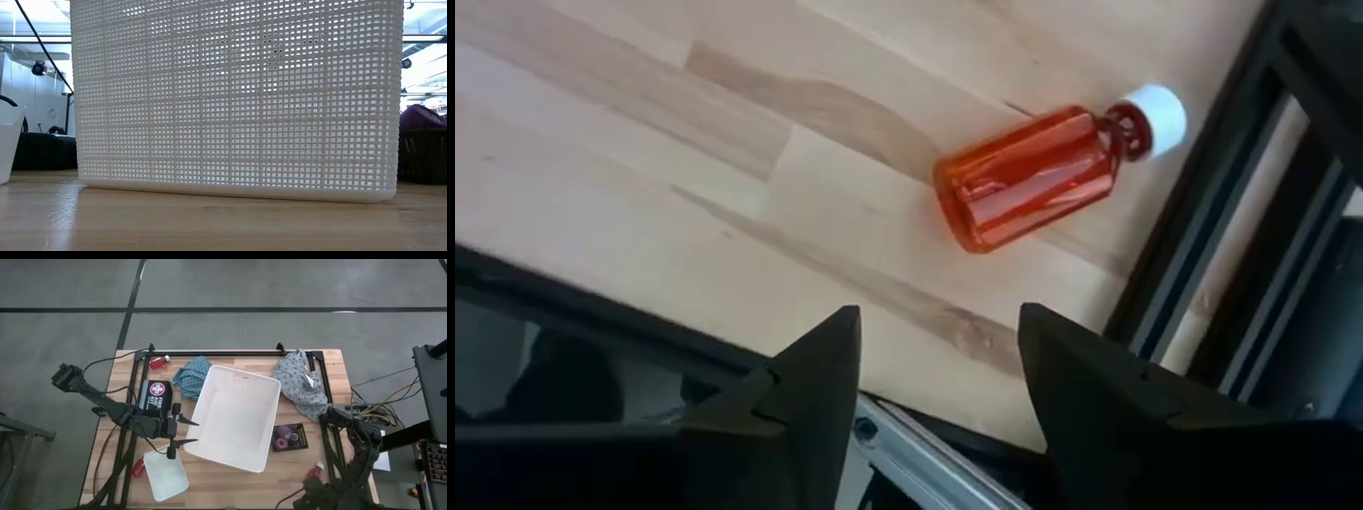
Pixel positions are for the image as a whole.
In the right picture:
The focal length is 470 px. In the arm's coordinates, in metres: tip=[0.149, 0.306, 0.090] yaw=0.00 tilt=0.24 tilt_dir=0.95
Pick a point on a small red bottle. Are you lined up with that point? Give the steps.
Small red bottle: pixel (1032, 178)
Spot straight below the gripper: (898, 256)
Offset right in the image ≈ 0.053 m
Offset up in the image ≈ 0.035 m
Image right, in the arm's axes = (cos(yaw), sin(yaw)) = (cos(0.00), sin(0.00)) = (1.000, 0.000)
Image up, in the arm's axes = (-sin(yaw), cos(yaw)) = (0.000, 1.000)
Move = offset right · image right + offset up · image up = 0.053 · (1.000, 0.000) + 0.035 · (0.000, 1.000) = (0.053, 0.035) m
Target = tip + move = (0.149, 0.306) + (0.053, 0.035) = (0.202, 0.341) m
Distance to move = √(0.053² + 0.035²) = 0.064 m
Lined up (within 0.02 m)? 0.064 ≥ 0.02, so no
